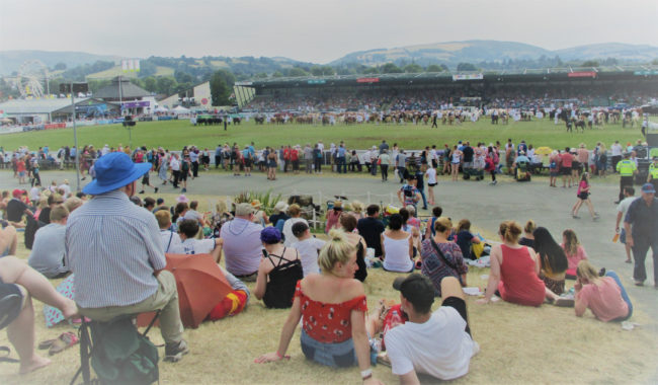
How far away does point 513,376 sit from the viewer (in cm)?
413

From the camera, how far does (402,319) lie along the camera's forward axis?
4.46m

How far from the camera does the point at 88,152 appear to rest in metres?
25.8

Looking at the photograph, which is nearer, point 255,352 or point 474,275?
point 255,352

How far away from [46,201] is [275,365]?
837 centimetres

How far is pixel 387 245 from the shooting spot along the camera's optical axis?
781cm

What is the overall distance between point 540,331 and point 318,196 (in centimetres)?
1229

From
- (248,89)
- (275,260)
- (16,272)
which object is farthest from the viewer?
(248,89)

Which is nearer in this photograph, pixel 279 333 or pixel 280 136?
pixel 279 333

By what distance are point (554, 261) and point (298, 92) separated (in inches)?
2751

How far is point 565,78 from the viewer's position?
57.8 m

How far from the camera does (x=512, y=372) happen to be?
165 inches

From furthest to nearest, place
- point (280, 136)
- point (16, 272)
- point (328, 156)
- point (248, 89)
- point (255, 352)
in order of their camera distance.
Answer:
1. point (248, 89)
2. point (280, 136)
3. point (328, 156)
4. point (255, 352)
5. point (16, 272)

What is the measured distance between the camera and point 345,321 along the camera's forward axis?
386 cm

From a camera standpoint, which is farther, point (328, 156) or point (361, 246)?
point (328, 156)

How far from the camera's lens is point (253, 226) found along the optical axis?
7.21 metres

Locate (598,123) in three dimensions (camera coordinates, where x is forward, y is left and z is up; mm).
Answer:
(35312, -19081, 4904)

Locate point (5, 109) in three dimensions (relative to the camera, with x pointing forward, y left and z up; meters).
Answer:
(74.56, 48.30, 12.32)

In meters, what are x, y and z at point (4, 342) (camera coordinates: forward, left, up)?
(4.57, 2.97, -1.38)

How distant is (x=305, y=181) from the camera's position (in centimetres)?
2139

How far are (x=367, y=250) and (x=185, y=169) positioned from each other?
13.4 metres

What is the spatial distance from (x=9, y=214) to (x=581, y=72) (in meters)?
58.5

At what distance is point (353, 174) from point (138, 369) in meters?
20.2
